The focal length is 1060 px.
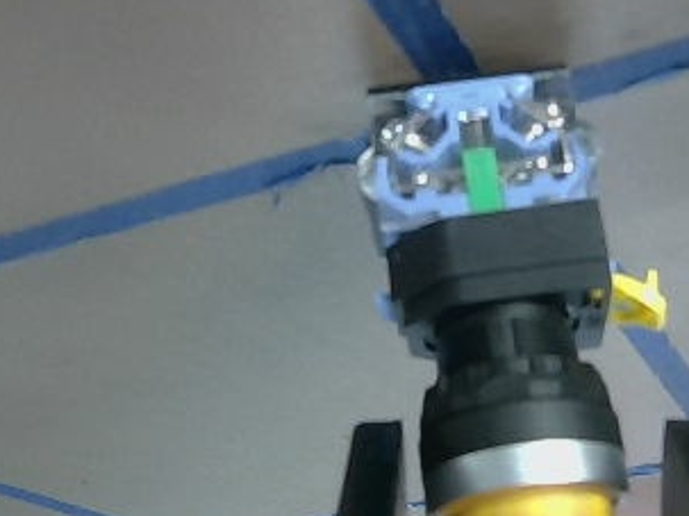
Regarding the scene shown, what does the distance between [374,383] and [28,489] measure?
16.0 centimetres

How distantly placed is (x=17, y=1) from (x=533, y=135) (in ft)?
0.260

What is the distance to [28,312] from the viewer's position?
0.860ft

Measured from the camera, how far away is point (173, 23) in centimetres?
16.6

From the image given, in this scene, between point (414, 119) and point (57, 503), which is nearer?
point (414, 119)

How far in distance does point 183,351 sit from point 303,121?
0.369 feet

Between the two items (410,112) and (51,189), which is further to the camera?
(51,189)

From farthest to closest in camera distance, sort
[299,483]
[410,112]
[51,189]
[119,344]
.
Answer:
[299,483], [119,344], [51,189], [410,112]

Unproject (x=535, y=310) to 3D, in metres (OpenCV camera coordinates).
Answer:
(0.027, 0.007, 0.149)

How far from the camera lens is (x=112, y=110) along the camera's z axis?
0.614 feet

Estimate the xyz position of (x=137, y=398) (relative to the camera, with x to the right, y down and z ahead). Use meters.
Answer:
(-0.059, 0.040, 0.317)

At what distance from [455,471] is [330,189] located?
8.3 centimetres

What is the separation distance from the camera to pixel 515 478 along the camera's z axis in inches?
5.36

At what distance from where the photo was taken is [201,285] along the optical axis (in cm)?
24.9

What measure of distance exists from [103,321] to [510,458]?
0.153 meters

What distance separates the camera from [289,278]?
246 millimetres

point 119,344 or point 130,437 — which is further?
point 130,437

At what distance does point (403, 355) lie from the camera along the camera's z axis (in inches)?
11.34

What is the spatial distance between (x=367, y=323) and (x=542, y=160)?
4.80 inches

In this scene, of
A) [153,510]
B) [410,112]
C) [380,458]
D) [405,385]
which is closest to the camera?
[380,458]

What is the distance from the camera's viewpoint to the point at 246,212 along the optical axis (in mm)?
219

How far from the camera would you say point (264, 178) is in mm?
207

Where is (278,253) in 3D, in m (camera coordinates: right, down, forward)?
(-0.014, -0.001, 0.234)
